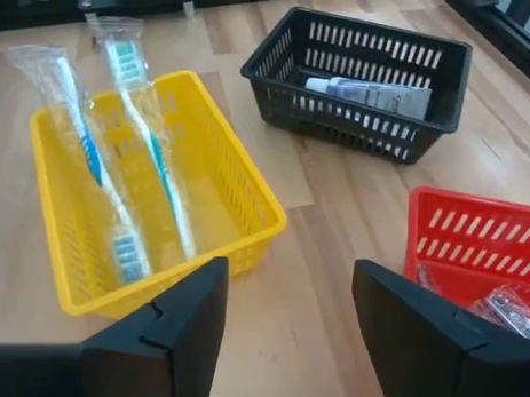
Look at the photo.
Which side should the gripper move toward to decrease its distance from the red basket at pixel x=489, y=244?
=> right
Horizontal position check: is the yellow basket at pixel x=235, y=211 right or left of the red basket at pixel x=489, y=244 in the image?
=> left
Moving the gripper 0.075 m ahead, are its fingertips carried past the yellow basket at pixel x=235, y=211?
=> no
